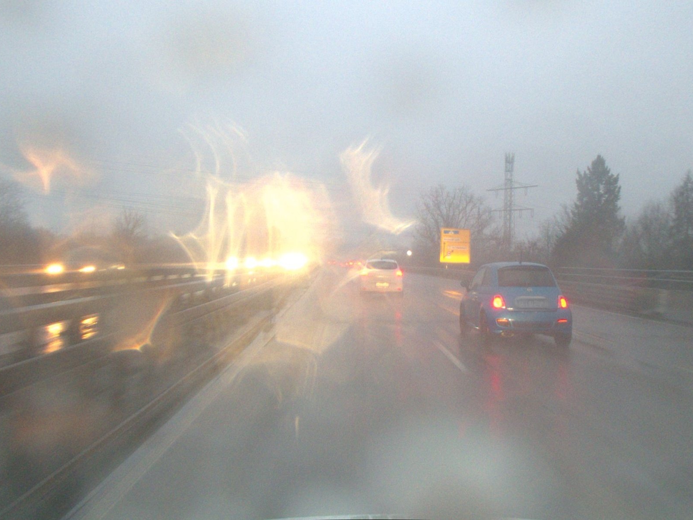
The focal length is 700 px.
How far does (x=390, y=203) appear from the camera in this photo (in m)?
71.1

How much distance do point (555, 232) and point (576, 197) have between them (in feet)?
2.16

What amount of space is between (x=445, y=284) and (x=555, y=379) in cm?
5958

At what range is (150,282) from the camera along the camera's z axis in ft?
48.5

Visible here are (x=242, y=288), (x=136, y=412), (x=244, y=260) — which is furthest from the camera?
(x=244, y=260)

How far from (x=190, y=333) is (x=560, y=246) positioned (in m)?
6.59

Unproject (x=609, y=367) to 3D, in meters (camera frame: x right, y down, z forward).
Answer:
(4.35, 1.69, 11.45)

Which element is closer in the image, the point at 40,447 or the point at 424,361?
the point at 40,447

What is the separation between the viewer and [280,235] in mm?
34725

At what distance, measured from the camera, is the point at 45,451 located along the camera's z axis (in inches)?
205

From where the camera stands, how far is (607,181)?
11.5 meters

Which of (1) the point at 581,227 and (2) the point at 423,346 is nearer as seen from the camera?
(1) the point at 581,227

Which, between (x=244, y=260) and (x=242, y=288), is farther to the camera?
(x=244, y=260)

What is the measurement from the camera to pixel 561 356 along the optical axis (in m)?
11.6

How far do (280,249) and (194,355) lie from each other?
24.7 meters

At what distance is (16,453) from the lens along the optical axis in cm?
515

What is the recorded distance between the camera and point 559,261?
11763 millimetres

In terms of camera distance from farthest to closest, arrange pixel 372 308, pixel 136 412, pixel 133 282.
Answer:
1. pixel 372 308
2. pixel 133 282
3. pixel 136 412

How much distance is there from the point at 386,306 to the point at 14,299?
1765cm

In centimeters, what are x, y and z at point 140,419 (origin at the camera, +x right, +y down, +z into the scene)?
(-188, 139, 647)

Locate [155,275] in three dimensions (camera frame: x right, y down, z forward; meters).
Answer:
(-4.02, 0.32, 14.90)

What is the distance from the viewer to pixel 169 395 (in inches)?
299

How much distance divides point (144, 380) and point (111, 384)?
428mm
